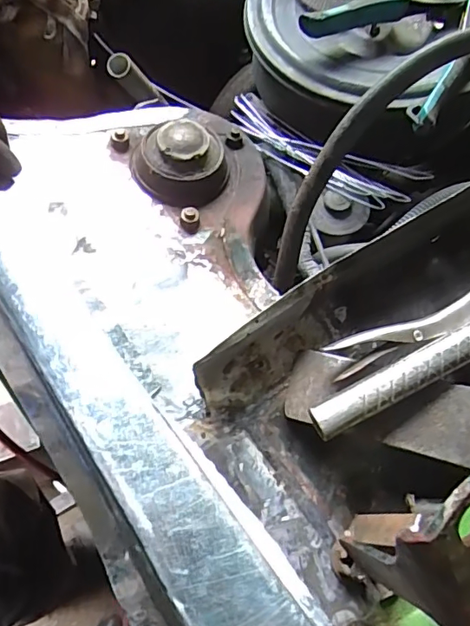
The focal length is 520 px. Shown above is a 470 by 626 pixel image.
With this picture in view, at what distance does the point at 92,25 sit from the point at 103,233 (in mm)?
386

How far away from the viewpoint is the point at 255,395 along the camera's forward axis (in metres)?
0.365

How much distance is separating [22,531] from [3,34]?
25.64 inches

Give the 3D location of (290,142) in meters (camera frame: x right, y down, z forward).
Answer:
(0.051, -0.159, 0.479)

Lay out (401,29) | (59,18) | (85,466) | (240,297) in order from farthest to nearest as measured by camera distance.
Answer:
1. (59,18)
2. (401,29)
3. (240,297)
4. (85,466)

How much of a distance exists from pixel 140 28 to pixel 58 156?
392mm

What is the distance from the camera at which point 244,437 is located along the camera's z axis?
361 millimetres

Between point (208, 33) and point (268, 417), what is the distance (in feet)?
1.975

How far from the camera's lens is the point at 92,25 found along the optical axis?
0.638 m

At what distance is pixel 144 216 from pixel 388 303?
201 mm

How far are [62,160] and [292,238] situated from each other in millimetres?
197

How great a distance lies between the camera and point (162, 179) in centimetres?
40.1

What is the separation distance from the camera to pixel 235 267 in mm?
402

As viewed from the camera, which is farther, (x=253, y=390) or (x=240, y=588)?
(x=253, y=390)

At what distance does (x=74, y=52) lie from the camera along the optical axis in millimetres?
634

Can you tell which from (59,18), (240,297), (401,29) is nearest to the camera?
(240,297)

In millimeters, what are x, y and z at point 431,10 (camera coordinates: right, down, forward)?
(177, -273, 462)

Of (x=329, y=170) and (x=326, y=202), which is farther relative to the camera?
(x=326, y=202)

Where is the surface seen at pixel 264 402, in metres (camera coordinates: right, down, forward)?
(0.020, 0.062, 0.365)

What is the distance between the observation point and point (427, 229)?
371 millimetres

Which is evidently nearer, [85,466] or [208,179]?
[85,466]

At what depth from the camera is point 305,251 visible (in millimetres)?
454

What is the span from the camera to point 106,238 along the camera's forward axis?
0.406 meters
